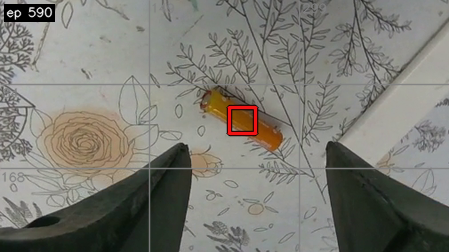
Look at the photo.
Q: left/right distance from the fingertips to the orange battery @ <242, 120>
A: Left: 0.007 m
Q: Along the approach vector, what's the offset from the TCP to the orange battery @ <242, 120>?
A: 0.025 m
